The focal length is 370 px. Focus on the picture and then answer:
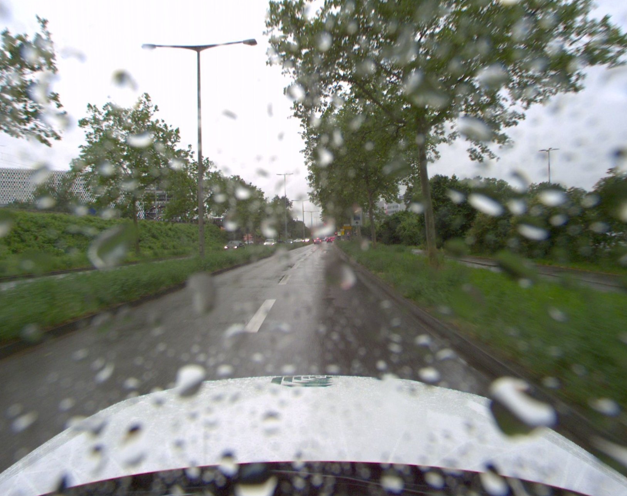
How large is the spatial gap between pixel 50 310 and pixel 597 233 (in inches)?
724

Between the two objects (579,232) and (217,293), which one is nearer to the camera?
(217,293)

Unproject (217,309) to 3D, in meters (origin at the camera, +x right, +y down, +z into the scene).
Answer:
(-2.08, 1.27, 7.91)

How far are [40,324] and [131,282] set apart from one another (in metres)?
2.95

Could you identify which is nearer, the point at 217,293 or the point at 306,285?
the point at 217,293

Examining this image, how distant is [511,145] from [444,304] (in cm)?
884

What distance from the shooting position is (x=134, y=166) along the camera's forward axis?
26.8 metres

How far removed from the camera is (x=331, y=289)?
34.2ft

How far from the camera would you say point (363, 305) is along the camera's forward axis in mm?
8232

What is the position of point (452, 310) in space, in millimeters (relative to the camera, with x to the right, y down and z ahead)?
(2269, 1015, 6335)

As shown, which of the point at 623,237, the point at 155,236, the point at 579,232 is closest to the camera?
the point at 623,237

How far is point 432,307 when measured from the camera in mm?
6991

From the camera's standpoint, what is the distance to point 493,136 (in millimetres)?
12689

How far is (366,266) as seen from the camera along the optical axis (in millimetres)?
15800

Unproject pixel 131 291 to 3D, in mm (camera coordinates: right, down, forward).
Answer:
(-4223, 986, 8472)

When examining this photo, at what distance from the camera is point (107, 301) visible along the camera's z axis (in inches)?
292

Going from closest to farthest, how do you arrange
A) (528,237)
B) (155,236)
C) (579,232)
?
(579,232) → (528,237) → (155,236)

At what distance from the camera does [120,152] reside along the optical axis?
24412mm

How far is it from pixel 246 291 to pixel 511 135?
10096 mm

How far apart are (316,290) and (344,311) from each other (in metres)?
2.73

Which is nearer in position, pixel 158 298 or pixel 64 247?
pixel 158 298

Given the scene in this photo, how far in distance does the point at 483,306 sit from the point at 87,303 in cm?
687

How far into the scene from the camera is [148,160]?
2617 centimetres
